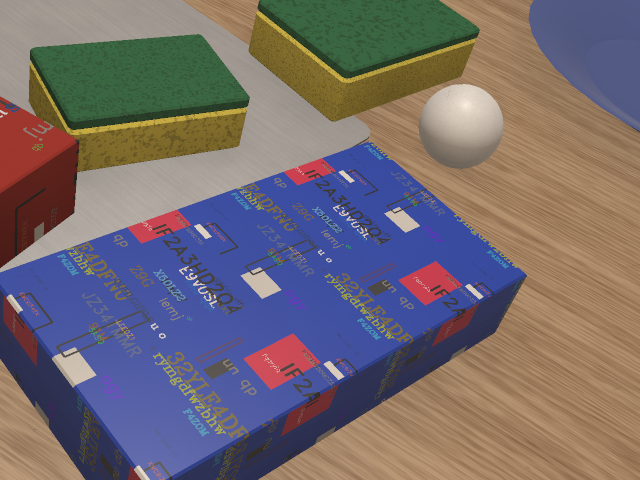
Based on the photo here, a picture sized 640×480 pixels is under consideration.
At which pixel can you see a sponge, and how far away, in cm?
(138, 98), 38.7 cm

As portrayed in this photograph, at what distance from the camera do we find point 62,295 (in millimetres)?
289

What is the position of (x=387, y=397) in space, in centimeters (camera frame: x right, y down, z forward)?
(2.5, 5.9, 33.5)

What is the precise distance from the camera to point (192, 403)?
0.886 feet

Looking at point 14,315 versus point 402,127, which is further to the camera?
point 402,127

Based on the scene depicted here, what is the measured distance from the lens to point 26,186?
0.326m

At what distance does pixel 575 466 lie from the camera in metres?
0.338

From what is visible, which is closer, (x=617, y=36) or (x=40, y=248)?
(x=40, y=248)

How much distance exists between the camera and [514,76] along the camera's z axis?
1.811ft

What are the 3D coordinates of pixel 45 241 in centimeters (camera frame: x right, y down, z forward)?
(-11.0, 0.1, 35.5)

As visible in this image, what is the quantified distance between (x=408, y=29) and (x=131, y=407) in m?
0.297

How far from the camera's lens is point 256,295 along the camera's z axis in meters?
0.309

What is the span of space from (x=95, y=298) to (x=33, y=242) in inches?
2.91

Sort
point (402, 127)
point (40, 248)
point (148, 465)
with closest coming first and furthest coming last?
point (148, 465)
point (40, 248)
point (402, 127)

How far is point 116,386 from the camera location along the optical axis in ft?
0.879

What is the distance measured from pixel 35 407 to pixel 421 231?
0.525 ft

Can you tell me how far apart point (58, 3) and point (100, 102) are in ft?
0.446

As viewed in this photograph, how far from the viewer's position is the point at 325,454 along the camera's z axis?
1.032 feet
